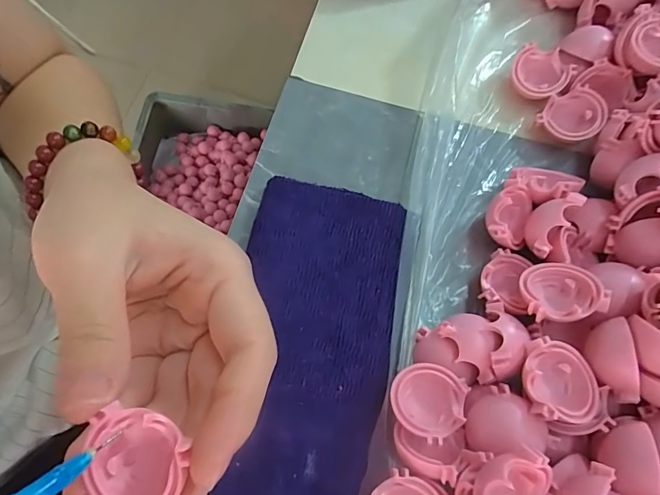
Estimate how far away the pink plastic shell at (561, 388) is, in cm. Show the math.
Opposite edges: (561, 342), (561, 424)
Real size ≈ 3.1 cm
Size in the image = 424 − 342 = 82 px
Focal length ≈ 420 px
Depth = focal length × real size ÷ size in the image = 420 × 3.1 ÷ 82 = 15.9 cm
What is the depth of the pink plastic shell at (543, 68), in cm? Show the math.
Opposite edges: (510, 71), (576, 71)
Real size ≈ 3.7 cm
Size in the image = 576 − 510 = 66 px
Depth = focal length × real size ÷ size in the image = 420 × 3.7 ÷ 66 = 23.5 cm
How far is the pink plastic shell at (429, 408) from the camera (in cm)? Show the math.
Opposite edges: (429, 363), (429, 442)
Real size ≈ 3.2 cm
Size in the image = 442 − 363 = 79 px
Depth = focal length × real size ÷ size in the image = 420 × 3.2 ÷ 79 = 17.0 cm
